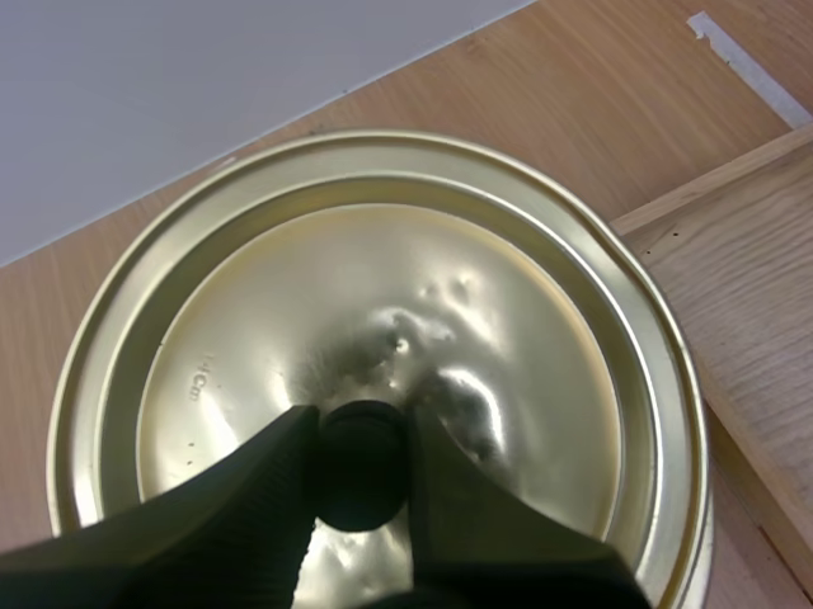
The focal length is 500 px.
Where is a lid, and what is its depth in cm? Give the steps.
Position in the image: (402, 269)
Edge pixels: (87, 314), (696, 389)
Apparent size = √((696 − 87)² + (389 − 314)²) = 614 px
True size ≈ 16.7 cm
Depth = focal length × true size ÷ apparent size = 500 × 16.7 ÷ 614 = 13.6 cm
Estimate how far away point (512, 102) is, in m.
0.266
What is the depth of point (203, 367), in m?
0.143
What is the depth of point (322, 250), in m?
0.146
